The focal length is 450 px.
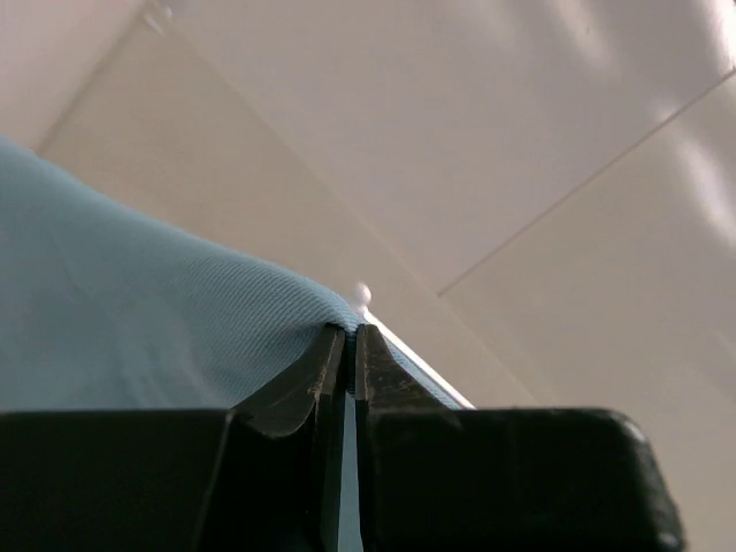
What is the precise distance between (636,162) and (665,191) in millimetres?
77

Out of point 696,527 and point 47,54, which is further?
point 696,527

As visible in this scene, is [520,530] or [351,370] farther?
[351,370]

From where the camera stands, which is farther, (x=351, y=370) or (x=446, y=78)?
(x=446, y=78)

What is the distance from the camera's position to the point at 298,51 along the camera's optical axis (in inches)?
26.30

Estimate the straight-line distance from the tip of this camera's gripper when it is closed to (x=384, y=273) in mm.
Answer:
651

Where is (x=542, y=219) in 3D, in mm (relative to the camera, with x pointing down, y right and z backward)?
(-111, 300, -787)

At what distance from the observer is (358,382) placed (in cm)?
9.4

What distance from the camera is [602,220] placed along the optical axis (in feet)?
2.60

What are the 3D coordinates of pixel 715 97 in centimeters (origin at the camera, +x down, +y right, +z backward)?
(-30.3, 56.4, -72.9)

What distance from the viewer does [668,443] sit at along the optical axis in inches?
37.44

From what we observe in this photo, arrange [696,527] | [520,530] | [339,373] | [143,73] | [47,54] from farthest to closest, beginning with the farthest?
[696,527], [143,73], [47,54], [339,373], [520,530]

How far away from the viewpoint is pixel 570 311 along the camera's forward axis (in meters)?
0.85

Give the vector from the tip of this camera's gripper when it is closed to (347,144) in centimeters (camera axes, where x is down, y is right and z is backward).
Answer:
(-23.7, -3.2, -57.0)

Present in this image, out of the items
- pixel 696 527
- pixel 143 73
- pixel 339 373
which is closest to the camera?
pixel 339 373

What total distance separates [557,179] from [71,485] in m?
0.82

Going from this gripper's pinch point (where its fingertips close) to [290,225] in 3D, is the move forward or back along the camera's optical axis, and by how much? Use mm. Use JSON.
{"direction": "forward", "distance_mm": 604}

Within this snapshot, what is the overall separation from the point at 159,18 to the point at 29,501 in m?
0.78

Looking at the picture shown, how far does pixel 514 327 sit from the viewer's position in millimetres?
855

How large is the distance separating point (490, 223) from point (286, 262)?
35.8 centimetres

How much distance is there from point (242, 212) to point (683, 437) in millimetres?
1005

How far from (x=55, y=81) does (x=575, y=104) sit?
744mm

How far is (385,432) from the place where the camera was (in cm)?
3.4

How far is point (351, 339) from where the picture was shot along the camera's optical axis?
13.5cm

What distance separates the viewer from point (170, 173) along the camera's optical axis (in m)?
0.70

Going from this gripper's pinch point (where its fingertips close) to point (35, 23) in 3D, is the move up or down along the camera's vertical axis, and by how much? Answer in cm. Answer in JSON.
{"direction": "up", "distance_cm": 27.0}

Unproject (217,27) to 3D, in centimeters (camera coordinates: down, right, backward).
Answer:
(-37.1, -22.3, -64.7)
